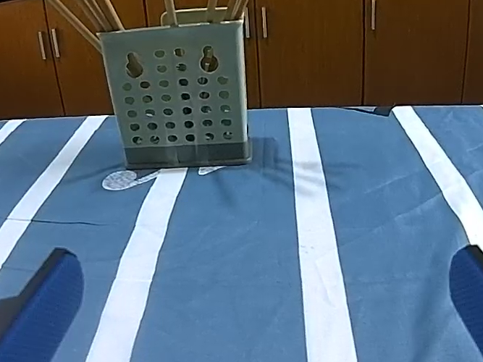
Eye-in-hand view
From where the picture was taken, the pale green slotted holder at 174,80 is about 39.9 cm away.
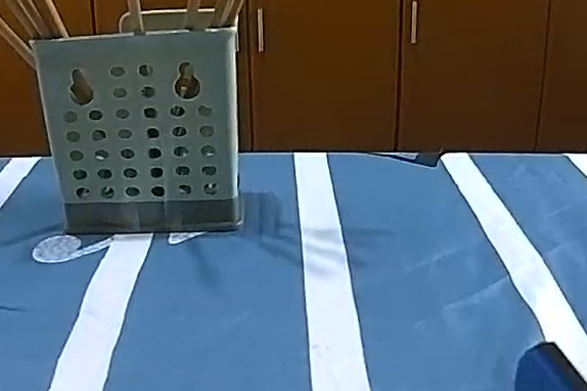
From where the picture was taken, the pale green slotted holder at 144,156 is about 41.7 cm away.
